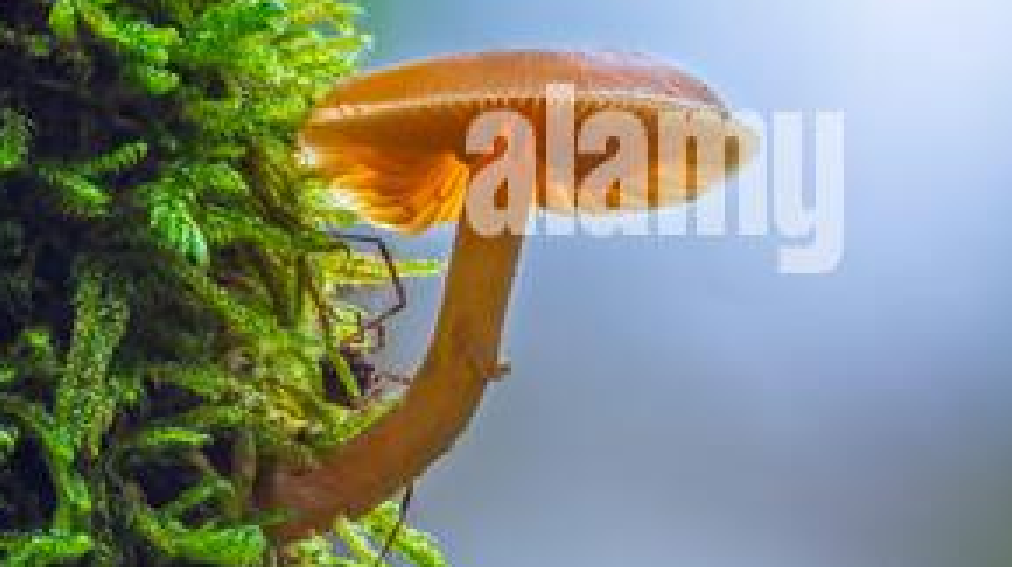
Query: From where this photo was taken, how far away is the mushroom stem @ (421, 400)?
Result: Maybe 13.4 centimetres.
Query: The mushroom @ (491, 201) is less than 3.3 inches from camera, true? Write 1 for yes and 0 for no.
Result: 0
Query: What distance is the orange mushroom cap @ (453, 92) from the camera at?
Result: About 13.5 centimetres.
